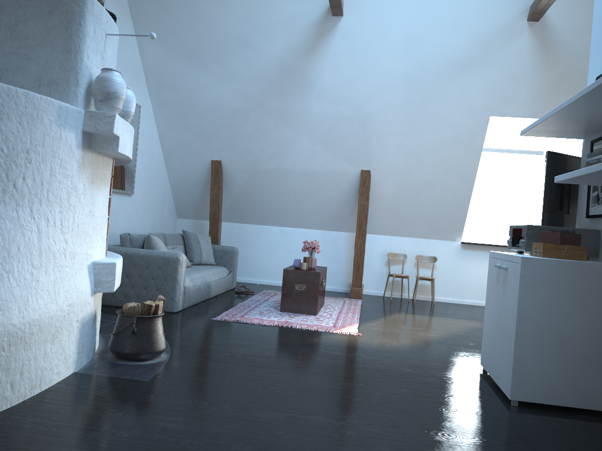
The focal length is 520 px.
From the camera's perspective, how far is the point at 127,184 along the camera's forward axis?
6.73 meters

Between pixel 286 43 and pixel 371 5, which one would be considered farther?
pixel 286 43

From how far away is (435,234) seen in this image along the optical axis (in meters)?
8.02

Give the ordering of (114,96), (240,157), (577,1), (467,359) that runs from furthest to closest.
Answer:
(240,157)
(577,1)
(467,359)
(114,96)

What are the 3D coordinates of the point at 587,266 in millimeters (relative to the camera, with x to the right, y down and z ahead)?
(1729, 250, 3145)

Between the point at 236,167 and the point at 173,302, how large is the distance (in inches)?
118

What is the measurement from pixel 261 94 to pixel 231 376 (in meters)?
4.51

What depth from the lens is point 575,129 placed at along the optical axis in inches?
144

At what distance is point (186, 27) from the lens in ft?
21.4

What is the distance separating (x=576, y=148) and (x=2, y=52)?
23.7 feet

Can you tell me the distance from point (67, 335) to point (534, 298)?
2.80 m

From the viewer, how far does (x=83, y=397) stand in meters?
2.75

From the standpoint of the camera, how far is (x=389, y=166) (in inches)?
290

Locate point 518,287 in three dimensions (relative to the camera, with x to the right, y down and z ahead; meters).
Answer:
(1.34, 0.38, 3.20)

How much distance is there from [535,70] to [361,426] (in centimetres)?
517

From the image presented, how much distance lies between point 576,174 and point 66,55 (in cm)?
303

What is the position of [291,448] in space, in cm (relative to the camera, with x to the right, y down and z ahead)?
(-4, 100, 233)

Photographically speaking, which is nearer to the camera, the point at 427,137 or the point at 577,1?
the point at 577,1

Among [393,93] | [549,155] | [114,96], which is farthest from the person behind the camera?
[393,93]

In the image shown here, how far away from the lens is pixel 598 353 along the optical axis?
10.3 ft

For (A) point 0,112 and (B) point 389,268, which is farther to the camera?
(B) point 389,268

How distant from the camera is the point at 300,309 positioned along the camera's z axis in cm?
590

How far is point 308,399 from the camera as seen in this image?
3.02 m
